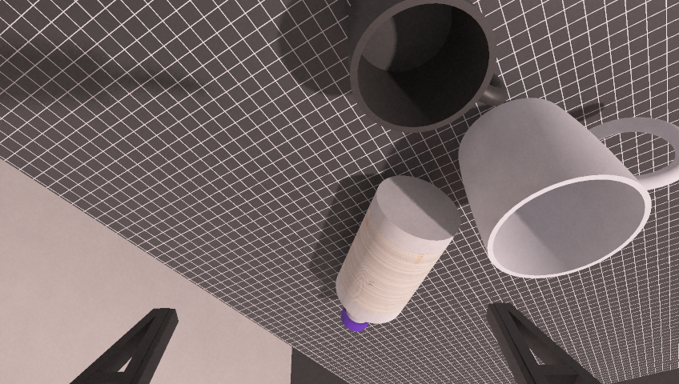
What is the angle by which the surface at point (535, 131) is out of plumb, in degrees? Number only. 3
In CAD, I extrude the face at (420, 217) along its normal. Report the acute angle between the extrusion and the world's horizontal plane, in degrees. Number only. 0
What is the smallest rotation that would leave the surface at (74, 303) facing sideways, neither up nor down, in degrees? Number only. 0
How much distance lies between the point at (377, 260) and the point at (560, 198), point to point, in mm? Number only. 147
